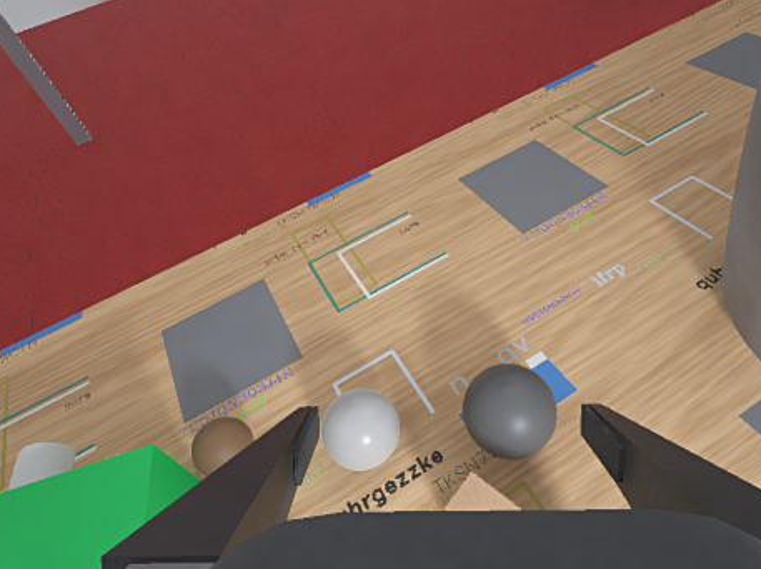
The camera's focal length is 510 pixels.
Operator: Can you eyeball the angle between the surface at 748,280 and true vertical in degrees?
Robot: Approx. 8 deg
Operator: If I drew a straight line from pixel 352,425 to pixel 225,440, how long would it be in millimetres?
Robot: Approx. 87mm
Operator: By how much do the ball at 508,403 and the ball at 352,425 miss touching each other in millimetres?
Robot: Approx. 41mm
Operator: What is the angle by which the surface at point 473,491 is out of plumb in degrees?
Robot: Approx. 90 deg
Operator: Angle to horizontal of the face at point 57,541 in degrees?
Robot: Approx. 0 deg
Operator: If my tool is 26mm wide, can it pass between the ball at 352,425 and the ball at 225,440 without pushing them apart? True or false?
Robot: True
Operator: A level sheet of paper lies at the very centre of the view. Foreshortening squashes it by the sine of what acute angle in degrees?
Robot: Approx. 47 deg
